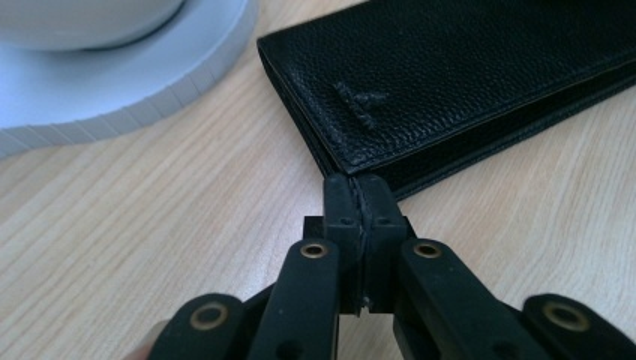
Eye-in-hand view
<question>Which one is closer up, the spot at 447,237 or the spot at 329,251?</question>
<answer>The spot at 329,251 sits closer.</answer>
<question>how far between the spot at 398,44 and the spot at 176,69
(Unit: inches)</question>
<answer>Straight line: 3.9 inches.</answer>
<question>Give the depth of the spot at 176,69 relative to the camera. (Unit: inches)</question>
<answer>Close to 5.8 inches.</answer>
